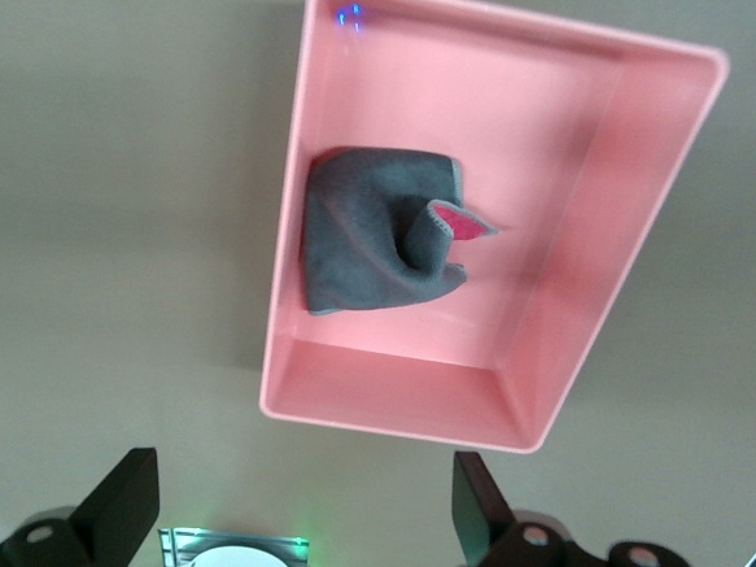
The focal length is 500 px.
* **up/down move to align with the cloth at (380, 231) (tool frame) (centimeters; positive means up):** 7
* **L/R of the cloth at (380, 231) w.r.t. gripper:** right
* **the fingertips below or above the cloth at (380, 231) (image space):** below
